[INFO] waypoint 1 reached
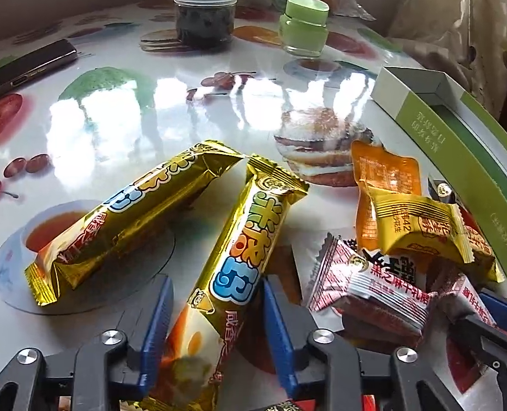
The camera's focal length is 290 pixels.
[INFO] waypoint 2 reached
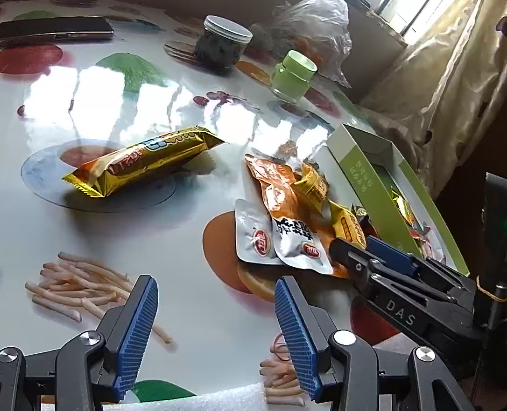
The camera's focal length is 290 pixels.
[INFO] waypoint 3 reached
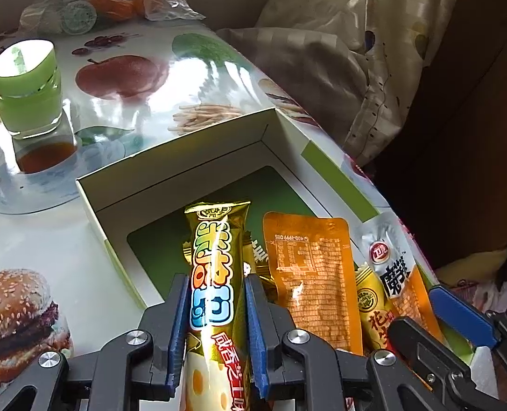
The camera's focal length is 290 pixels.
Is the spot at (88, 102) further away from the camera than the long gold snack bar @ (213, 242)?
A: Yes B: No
A
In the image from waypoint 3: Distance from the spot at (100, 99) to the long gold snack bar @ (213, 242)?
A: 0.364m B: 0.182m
B
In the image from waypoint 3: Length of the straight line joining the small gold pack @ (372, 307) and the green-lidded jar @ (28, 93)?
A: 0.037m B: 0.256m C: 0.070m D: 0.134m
B
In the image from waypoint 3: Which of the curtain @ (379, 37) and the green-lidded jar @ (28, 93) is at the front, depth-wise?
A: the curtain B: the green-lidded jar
B
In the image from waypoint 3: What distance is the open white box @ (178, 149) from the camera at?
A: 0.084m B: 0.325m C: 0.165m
C
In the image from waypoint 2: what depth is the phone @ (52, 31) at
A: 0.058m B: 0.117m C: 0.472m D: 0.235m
D
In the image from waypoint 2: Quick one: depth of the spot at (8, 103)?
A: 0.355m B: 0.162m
B
